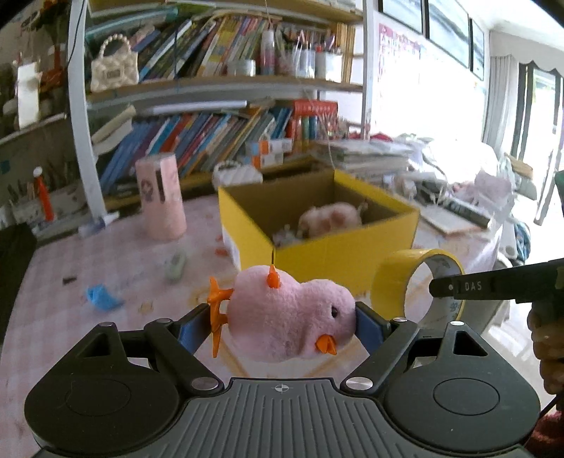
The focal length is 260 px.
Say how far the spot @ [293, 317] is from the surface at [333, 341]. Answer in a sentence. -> Measured point to point, the spot @ [293, 317] and the surface at [333, 341] are 2.3 centimetres apart.
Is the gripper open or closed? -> Partly open, around something
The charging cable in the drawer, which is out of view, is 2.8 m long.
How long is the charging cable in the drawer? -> The charging cable in the drawer is 2.8 m long.
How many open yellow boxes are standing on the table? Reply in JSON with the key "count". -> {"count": 1}
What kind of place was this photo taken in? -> It is a cluttered indoor room with a work table and shelves of books.
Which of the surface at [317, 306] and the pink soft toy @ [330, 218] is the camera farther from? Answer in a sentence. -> Looking at the surface at [317, 306] and the pink soft toy @ [330, 218], the one further back is the pink soft toy @ [330, 218].
